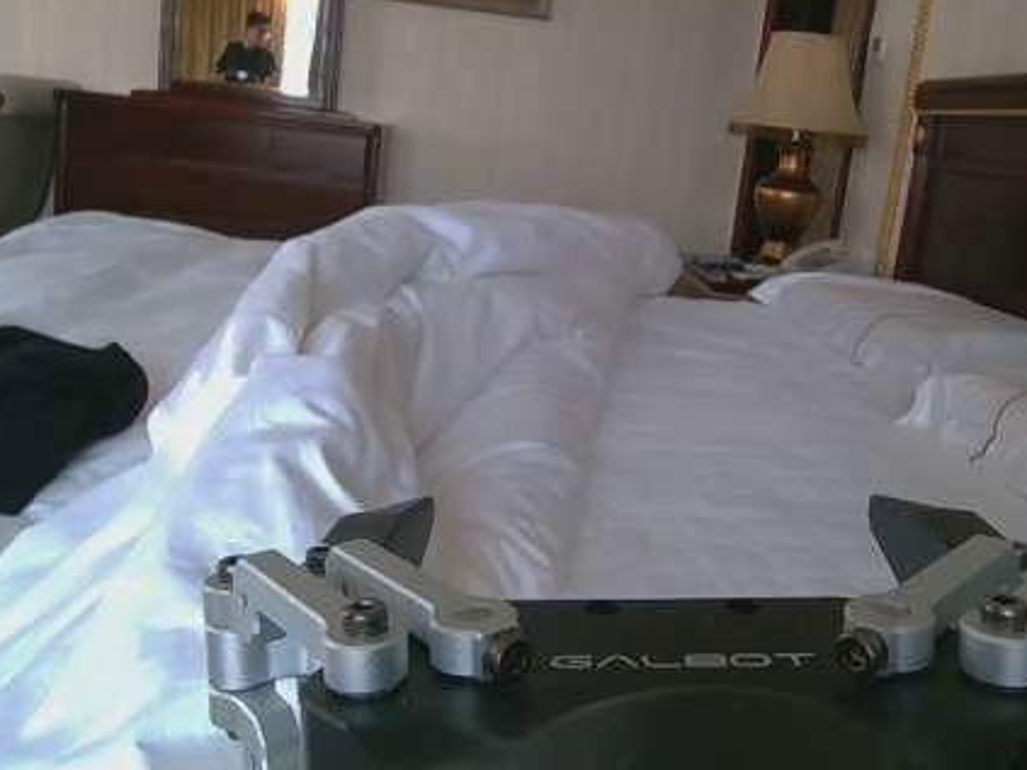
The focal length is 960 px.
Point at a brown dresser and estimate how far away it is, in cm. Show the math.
Pixel: (227, 163)
Edge pixels: (59, 150), (378, 179)
Size in pixels = sqrt((378 - 59)**2 + (179 - 150)**2) = 320 px
Real size ~ 113.6 cm
Distance from the camera = focal length * real size / size in pixels = 960 * 113.6 / 320 = 340.8 cm
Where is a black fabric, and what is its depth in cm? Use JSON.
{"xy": [18, 399], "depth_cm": 84.8}
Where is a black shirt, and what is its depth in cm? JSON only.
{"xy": [244, 64], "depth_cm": 388.9}
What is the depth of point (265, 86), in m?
3.923
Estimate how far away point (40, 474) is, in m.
0.804
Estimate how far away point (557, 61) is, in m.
4.093
